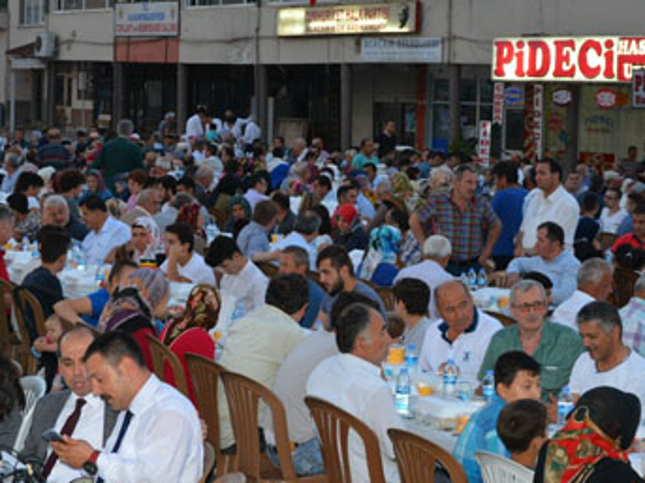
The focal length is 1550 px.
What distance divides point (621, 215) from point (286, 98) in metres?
23.4

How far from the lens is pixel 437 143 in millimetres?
33627

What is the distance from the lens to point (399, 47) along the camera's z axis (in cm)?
3098

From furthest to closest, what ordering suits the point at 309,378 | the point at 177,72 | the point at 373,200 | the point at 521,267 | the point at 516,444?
the point at 177,72 > the point at 373,200 > the point at 521,267 > the point at 309,378 > the point at 516,444

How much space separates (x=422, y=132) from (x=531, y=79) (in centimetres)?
715

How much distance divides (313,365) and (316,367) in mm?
470

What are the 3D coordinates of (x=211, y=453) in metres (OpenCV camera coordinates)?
(-0.45, 0.87, 6.32)

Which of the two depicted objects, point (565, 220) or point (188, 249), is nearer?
point (188, 249)

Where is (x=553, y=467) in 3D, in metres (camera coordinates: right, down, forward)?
(0.82, 0.80, 5.57)

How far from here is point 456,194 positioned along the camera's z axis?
1341 centimetres

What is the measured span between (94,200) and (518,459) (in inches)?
311

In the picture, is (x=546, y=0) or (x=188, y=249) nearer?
(x=188, y=249)

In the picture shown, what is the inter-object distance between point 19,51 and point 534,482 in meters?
46.5

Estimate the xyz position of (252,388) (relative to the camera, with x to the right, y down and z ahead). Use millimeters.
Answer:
(-328, 692, 7323)

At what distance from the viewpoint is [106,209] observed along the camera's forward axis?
45.1ft

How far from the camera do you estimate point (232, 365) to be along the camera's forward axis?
8.27 m

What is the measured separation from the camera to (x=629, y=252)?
12.5 metres

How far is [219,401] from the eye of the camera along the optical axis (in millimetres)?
7942

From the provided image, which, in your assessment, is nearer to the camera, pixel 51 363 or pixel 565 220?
pixel 51 363

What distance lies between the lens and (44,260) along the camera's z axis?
34.9ft

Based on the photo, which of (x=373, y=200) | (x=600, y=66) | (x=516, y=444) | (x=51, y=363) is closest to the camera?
(x=516, y=444)

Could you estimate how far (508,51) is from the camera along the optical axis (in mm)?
27615

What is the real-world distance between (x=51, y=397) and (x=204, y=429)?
2.21 ft
